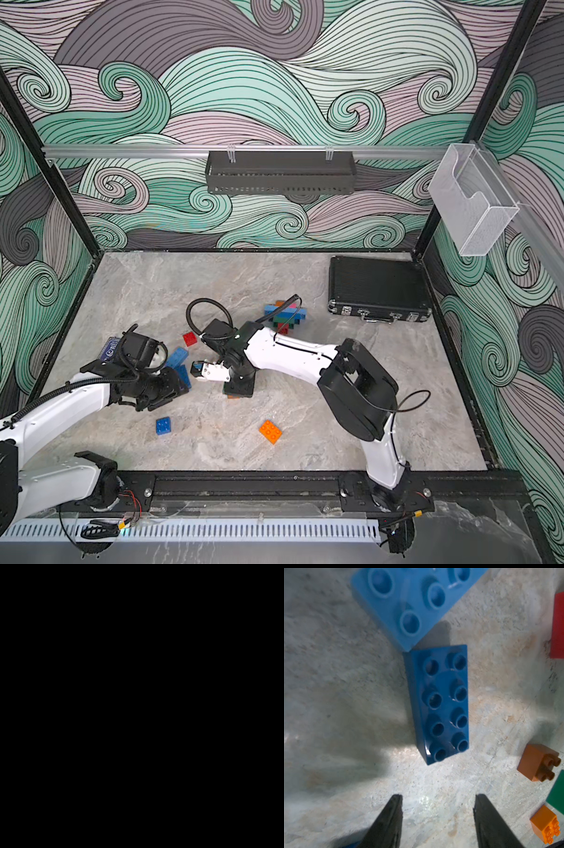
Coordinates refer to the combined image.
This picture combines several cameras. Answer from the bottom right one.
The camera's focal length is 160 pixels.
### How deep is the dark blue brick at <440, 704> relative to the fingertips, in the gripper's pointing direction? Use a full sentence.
Counting only the direction the gripper points, the dark blue brick at <440, 704> is ahead of the jaw tips by 0.014 meters.

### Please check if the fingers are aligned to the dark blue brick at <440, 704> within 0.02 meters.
nope

